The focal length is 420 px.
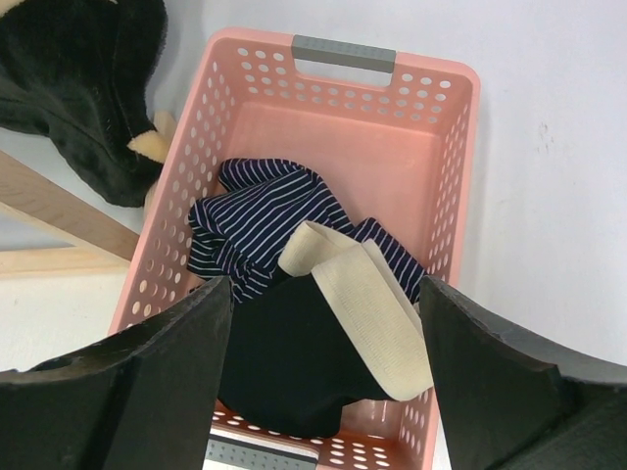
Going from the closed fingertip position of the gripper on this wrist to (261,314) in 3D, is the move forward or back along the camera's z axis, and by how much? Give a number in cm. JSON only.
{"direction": "forward", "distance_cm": 12.4}

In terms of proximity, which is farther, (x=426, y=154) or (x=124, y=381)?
(x=426, y=154)

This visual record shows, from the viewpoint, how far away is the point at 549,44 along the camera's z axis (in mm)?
409

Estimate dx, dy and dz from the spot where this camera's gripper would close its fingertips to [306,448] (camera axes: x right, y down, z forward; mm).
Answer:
(-8, 112, 106)

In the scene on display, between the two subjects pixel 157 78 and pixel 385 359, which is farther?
pixel 157 78

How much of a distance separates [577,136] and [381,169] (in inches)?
7.30

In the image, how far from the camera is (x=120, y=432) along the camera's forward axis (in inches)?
2.79

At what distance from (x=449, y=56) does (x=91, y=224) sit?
35.1 centimetres

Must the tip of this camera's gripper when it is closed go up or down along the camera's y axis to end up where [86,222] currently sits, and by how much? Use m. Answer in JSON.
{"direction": "up", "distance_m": 0.024}

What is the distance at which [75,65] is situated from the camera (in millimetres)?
305

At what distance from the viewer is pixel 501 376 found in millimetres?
78

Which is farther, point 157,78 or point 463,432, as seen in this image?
point 157,78

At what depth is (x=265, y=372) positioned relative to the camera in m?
0.262

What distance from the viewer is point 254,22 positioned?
43.4 centimetres

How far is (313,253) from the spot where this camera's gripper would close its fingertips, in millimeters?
143

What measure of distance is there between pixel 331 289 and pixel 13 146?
35.3 centimetres

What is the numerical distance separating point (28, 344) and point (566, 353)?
1.311ft

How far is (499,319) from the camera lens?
0.101m

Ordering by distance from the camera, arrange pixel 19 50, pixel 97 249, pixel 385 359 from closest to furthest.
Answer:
pixel 385 359
pixel 97 249
pixel 19 50

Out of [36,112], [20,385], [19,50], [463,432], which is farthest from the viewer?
[36,112]

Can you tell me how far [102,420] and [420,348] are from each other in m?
0.194

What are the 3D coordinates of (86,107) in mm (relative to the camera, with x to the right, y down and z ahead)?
(-169, -95, 321)

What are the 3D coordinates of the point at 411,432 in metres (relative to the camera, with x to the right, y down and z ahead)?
(0.065, 0.130, 0.274)

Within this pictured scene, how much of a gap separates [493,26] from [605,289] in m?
0.274

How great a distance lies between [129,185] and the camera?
1.178 ft

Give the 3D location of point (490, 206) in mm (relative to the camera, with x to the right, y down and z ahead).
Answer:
(155, -25, 365)

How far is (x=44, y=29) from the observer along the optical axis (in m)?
0.290
